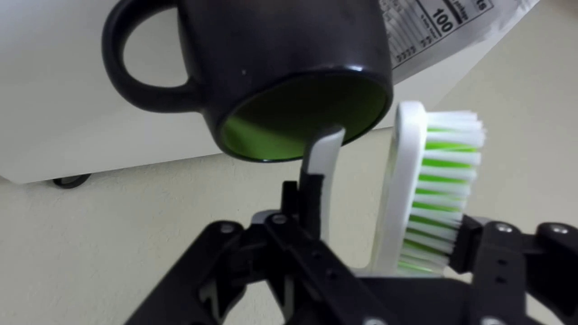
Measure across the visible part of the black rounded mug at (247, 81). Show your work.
True span ≈ 12.5 cm
Edge pixels: (111, 81), (392, 81)
Span in pixels = 392 - 111 = 281 px
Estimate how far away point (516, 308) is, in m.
0.073
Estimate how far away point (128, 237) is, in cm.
39.2
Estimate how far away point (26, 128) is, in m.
0.289
